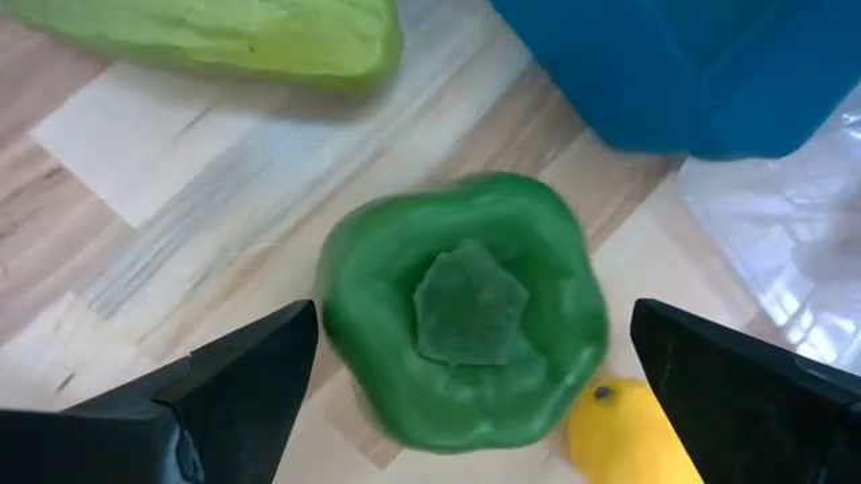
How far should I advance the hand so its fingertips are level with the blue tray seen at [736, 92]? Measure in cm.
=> 9.5 cm
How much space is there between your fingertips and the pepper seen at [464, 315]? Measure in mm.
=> 18 mm
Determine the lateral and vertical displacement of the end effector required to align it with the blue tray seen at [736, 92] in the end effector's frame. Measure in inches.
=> right: 4.6 in, then up: 2.1 in
